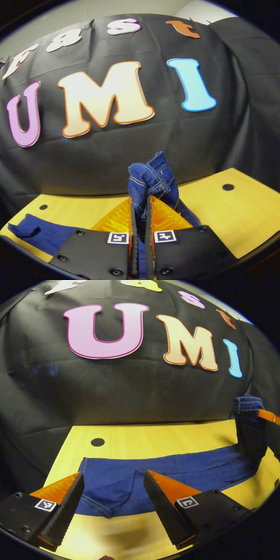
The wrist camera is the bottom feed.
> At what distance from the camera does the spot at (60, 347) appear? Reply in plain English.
The distance between the lens and the spot at (60, 347) is 18.4 centimetres.
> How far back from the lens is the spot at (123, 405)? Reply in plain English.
From where the picture was taken, the spot at (123, 405) is about 31.7 centimetres away.
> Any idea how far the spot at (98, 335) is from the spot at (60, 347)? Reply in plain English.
The real-world distance between the spot at (98, 335) and the spot at (60, 347) is approximately 9.0 centimetres.
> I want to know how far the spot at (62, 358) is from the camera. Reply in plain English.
Looking through the camera, the spot at (62, 358) is about 20.3 centimetres away.
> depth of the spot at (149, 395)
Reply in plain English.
The z-distance from the camera to the spot at (149, 395) is 31.7 centimetres.
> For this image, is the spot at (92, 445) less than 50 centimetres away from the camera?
Yes.
